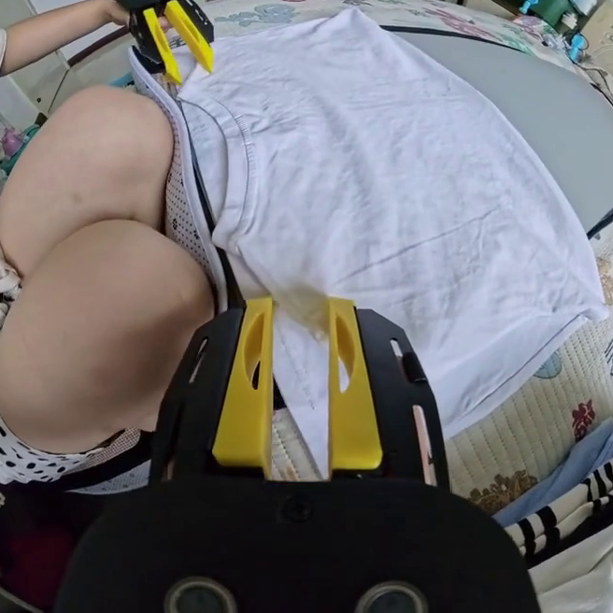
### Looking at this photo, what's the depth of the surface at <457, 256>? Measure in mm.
285 millimeters

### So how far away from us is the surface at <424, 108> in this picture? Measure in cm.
33.4 centimeters

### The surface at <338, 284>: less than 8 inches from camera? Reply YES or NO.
NO

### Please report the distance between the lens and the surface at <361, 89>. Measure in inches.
13.6 inches

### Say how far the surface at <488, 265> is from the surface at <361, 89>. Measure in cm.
34.1 centimeters

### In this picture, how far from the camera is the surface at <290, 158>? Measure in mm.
314 millimeters

